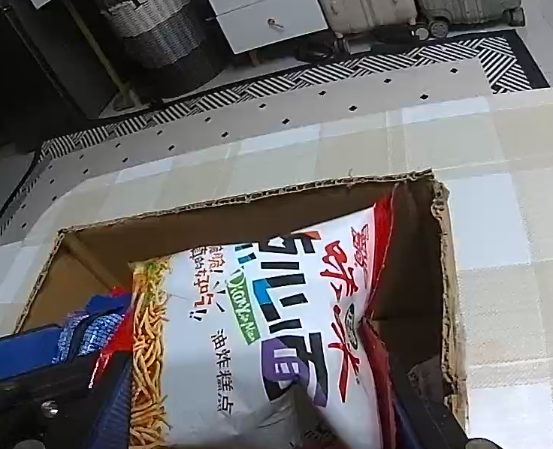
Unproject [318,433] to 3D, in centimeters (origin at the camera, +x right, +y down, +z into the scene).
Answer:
(1.1, 5.1, 10.5)

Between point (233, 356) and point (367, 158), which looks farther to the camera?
point (367, 158)

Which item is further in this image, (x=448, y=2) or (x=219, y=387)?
(x=448, y=2)

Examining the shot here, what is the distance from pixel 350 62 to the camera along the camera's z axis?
1.463 meters

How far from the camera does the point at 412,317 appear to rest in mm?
232

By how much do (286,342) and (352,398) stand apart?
0.063 feet

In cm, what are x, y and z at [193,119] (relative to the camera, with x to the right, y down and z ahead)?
(-29.0, -37.3, 158.9)

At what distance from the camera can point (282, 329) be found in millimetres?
103

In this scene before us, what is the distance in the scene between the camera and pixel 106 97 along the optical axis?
200.6 cm

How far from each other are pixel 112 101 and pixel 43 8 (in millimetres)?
565

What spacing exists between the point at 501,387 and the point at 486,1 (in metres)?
1.467

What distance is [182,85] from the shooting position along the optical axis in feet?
5.807

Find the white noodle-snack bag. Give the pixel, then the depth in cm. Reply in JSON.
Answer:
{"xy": [255, 336], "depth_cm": 10.3}

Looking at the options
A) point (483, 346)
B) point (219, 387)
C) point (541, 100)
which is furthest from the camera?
point (541, 100)

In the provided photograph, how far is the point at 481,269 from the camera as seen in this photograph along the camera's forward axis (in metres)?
0.256

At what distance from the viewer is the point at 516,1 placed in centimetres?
125.7

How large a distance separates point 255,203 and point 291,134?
9.03 inches

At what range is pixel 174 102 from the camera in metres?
1.734
